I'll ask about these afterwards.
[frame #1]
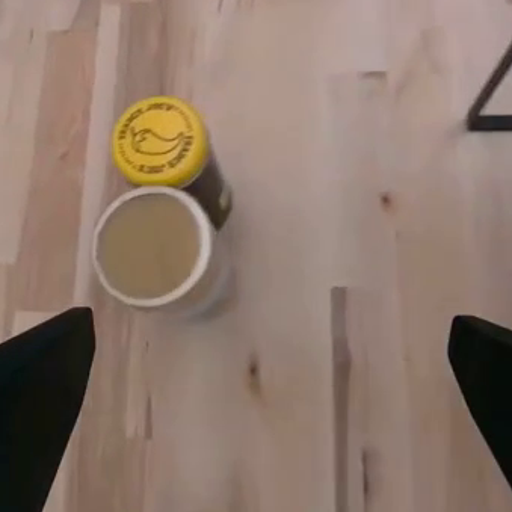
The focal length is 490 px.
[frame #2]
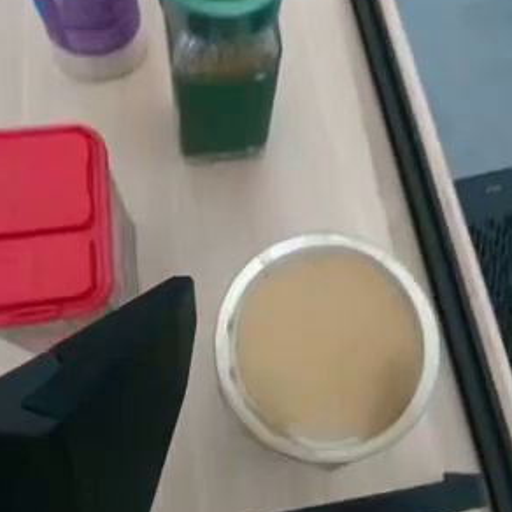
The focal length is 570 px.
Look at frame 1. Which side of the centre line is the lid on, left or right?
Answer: left
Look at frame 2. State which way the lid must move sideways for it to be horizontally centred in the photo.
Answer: right
